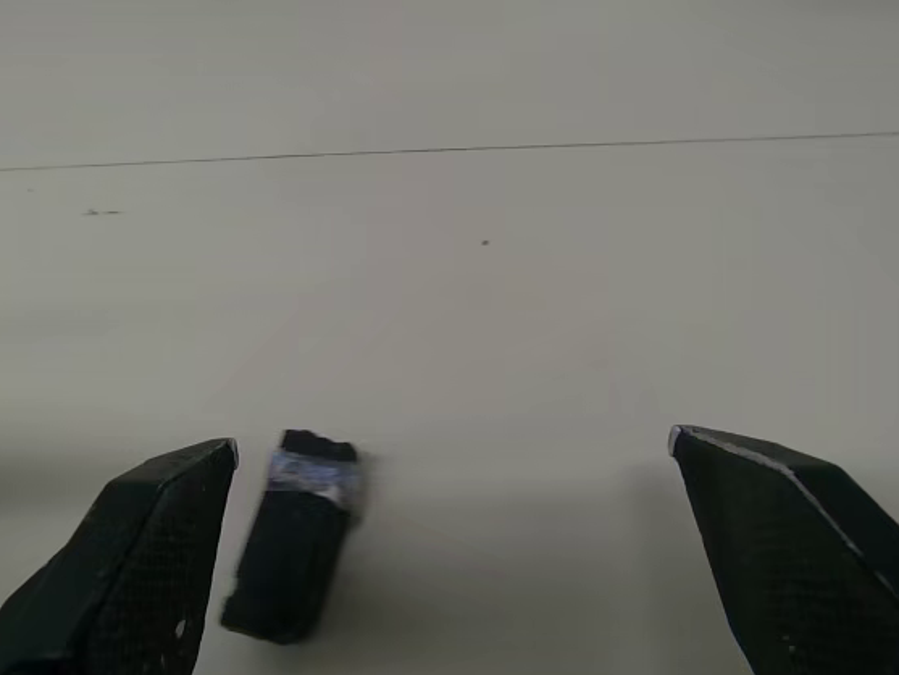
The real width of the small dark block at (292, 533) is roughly 1.6 cm.
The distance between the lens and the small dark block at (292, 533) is 10.8 cm.
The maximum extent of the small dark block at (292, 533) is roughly 3.6 cm.
